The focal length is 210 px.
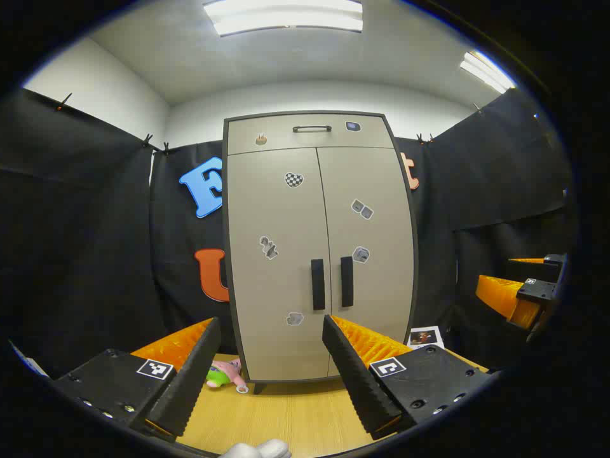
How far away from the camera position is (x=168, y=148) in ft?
3.024

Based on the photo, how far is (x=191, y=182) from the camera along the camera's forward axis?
928 mm

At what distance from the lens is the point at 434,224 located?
978 mm

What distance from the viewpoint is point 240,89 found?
1.393 m

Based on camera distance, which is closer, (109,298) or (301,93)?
(109,298)

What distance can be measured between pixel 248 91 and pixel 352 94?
3.034 feet

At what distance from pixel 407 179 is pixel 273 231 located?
0.433m

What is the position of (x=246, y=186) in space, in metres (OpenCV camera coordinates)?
(-0.145, -0.125, 0.489)

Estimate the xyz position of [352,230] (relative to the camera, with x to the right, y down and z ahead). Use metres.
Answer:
(0.126, 0.004, 0.522)

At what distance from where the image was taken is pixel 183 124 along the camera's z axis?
1326 millimetres

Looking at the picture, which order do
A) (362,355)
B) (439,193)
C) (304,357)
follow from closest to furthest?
(362,355) → (304,357) → (439,193)

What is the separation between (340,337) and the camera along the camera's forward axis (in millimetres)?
117

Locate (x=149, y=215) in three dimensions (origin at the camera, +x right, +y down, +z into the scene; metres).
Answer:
(-0.826, -0.084, 0.857)

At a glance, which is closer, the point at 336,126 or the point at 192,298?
the point at 336,126

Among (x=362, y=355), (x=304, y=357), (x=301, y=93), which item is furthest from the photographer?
(x=301, y=93)

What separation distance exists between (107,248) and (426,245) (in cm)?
151.5

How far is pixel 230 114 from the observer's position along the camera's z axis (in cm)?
136.0

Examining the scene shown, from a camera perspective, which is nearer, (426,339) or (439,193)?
(426,339)

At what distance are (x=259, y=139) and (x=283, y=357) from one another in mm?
698

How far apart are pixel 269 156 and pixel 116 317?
0.931 metres

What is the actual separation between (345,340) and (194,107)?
209.9cm

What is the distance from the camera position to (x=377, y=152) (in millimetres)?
553

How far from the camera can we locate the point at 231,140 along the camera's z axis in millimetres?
499
